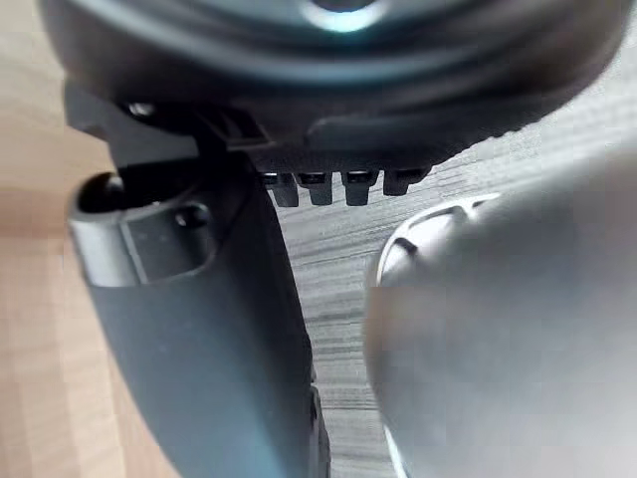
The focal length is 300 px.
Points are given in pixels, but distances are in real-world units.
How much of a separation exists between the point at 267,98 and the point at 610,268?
10.4 cm

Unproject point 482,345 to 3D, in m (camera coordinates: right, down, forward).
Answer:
(0.047, 0.031, 0.090)

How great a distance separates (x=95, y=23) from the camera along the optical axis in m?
0.037

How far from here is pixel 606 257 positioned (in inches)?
3.51

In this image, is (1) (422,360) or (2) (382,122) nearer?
(2) (382,122)

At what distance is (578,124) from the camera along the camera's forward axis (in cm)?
46.0

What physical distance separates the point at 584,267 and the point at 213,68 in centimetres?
11.0

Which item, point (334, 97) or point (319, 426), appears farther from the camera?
point (319, 426)

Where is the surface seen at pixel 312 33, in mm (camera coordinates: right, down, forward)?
(-2, -28, 41)

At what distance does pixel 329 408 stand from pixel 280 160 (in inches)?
26.68

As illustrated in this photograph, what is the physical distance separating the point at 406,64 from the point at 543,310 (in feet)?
0.263

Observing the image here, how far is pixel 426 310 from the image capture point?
117 millimetres

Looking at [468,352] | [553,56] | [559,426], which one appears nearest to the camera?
[553,56]

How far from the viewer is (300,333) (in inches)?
3.14

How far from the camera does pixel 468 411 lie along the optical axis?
80mm

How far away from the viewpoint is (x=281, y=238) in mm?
81

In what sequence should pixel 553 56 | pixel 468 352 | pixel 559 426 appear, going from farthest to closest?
pixel 468 352 > pixel 559 426 > pixel 553 56

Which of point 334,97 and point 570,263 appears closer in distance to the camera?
point 334,97

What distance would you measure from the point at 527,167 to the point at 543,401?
0.525 metres

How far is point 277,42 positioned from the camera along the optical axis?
1.61 inches

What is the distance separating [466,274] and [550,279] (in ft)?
0.093

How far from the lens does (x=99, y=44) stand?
0.127 feet

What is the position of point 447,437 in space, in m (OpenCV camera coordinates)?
(0.032, 0.051, 0.079)
